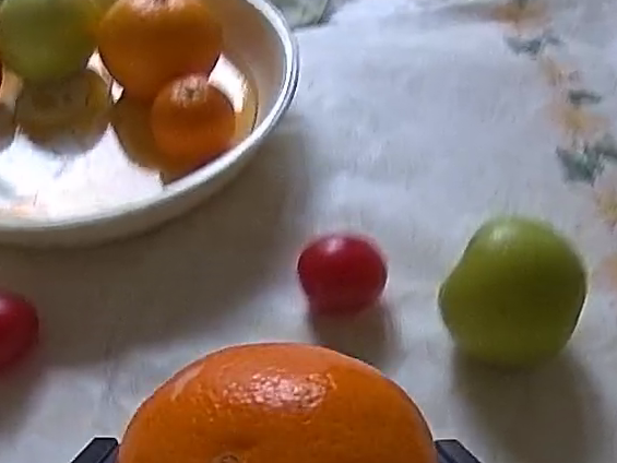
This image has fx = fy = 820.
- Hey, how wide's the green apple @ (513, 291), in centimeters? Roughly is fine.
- 5 centimeters.
